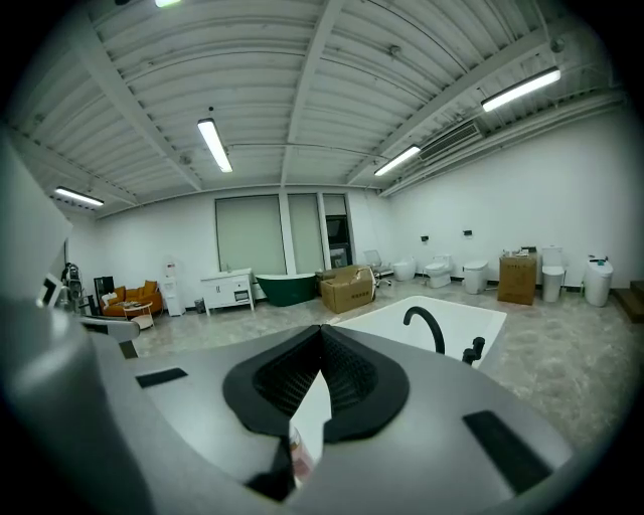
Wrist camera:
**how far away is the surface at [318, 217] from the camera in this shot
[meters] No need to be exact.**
3.9

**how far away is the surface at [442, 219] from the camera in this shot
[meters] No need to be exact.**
2.9

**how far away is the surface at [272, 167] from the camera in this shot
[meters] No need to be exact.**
2.8

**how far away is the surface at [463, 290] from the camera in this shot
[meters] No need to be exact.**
2.2

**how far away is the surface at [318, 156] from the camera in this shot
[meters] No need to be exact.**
2.6

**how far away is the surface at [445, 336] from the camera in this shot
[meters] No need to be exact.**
0.8

